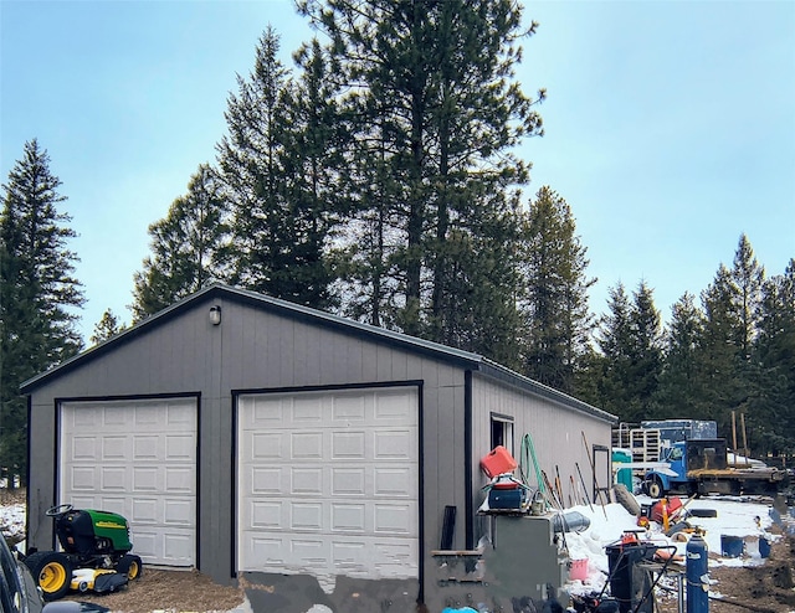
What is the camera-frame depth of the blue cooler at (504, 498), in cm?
882.8
